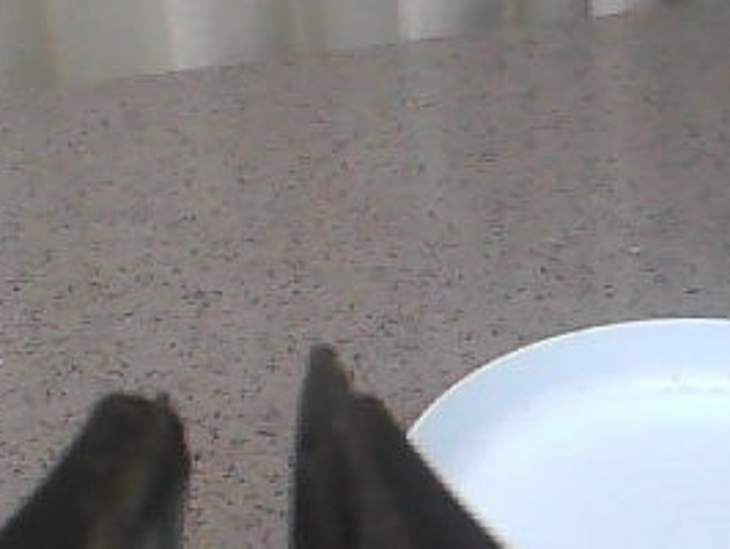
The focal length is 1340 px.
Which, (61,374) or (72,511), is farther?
(61,374)

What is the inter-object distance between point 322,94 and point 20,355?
0.257 m

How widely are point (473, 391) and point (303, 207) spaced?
18.2 cm

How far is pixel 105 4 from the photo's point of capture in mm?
741

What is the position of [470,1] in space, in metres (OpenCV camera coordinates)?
(0.060, -0.154, 0.758)

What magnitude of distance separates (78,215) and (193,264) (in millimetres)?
80

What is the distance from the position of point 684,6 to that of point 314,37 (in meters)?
0.206

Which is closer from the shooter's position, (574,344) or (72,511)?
(72,511)

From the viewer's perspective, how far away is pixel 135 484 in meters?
0.100

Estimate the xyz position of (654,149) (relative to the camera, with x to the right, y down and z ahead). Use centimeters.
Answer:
(12.7, -5.6, 60.7)

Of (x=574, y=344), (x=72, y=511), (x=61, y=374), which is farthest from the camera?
(x=61, y=374)

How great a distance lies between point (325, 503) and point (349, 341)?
1.277 ft

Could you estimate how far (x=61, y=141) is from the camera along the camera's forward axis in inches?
26.55

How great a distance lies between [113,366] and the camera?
49.0 centimetres

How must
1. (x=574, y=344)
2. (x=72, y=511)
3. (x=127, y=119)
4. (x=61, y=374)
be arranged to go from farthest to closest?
1. (x=127, y=119)
2. (x=61, y=374)
3. (x=574, y=344)
4. (x=72, y=511)

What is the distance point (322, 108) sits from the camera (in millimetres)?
684

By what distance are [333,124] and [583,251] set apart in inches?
6.80

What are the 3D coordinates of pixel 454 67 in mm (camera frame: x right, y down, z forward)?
(47, -110, 715)

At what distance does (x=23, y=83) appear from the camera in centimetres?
76.3

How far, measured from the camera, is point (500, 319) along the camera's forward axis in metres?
0.500

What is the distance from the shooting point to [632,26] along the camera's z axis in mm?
743

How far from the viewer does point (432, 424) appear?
1.366 ft

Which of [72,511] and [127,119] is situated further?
[127,119]
